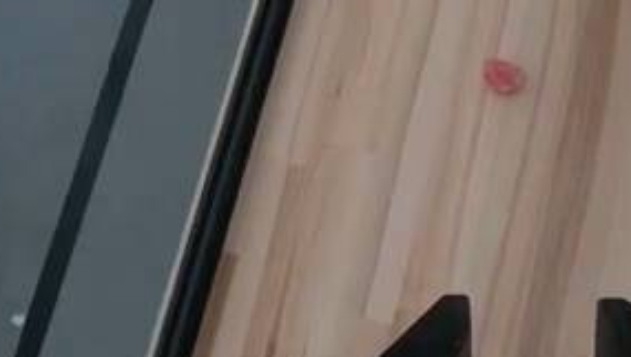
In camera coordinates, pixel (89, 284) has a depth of 1741 millimeters.
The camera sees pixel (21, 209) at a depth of 1904 millimeters.
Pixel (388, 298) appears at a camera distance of 510 millimeters.
